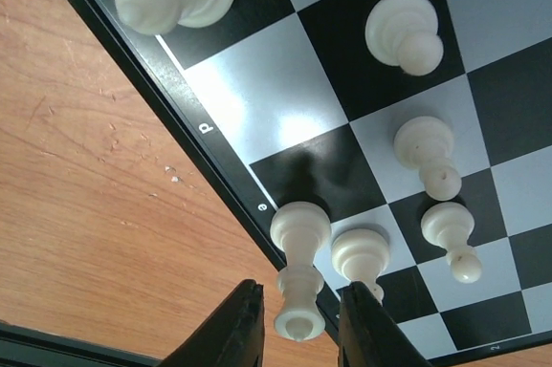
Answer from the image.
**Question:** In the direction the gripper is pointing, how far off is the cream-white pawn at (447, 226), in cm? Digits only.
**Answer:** 2.3

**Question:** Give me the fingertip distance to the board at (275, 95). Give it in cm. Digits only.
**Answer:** 5.2

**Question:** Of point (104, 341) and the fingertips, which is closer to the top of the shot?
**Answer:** the fingertips

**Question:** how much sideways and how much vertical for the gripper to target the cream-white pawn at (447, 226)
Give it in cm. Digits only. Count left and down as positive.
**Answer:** [-4.2, -0.5]

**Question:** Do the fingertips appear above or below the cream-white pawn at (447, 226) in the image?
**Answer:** below

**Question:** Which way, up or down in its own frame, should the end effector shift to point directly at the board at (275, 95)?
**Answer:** up

